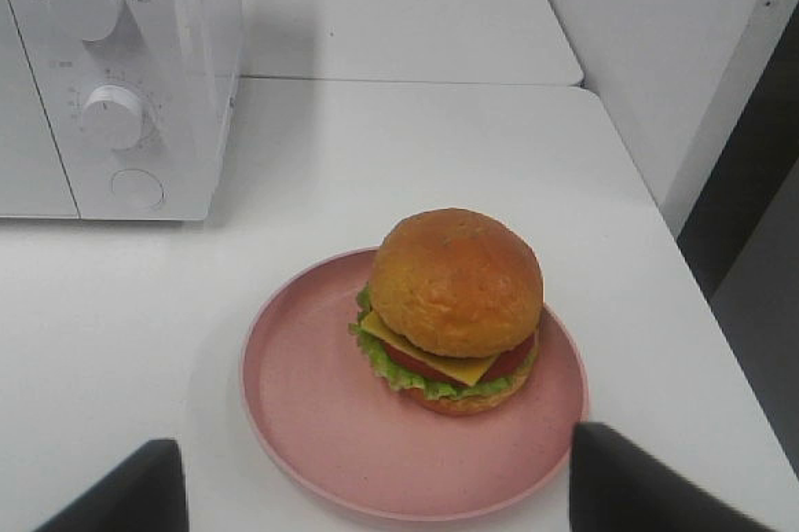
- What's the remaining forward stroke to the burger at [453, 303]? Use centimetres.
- About 22.4 centimetres
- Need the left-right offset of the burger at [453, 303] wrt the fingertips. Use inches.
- Right: 1.9 inches
